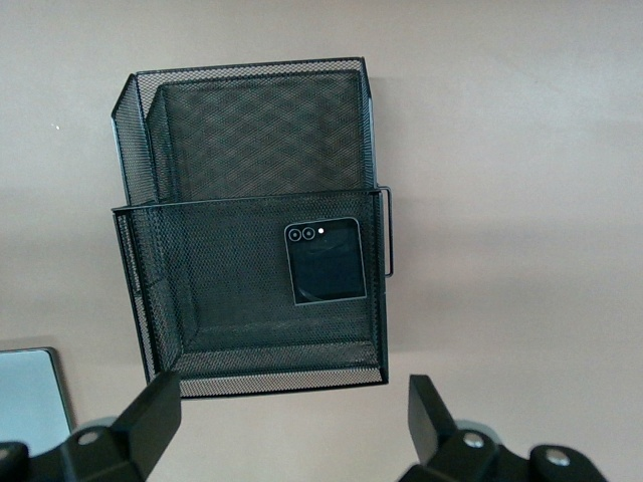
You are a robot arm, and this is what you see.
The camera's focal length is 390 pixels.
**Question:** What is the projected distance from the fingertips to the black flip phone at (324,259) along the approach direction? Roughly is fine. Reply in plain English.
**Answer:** Still 22 centimeters.

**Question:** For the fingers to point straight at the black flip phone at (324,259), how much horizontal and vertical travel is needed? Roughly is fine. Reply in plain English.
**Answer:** About 1 centimeter to the right and 2 centimeters up.

